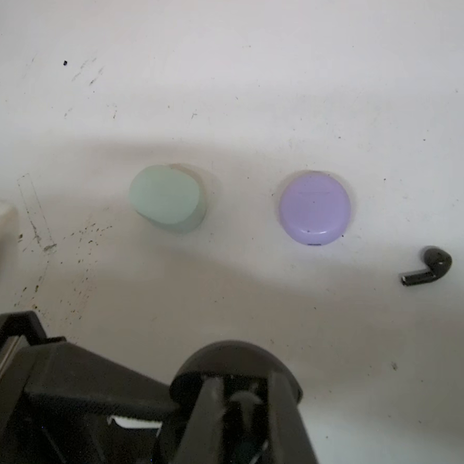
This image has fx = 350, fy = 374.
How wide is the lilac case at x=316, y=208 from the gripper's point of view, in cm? It's about 5.0 centimeters across.
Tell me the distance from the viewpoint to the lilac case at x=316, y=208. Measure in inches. It's about 9.4 inches away.
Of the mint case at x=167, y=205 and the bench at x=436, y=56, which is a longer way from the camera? That's the bench.
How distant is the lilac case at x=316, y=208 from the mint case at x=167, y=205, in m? Approximately 0.106 meters.
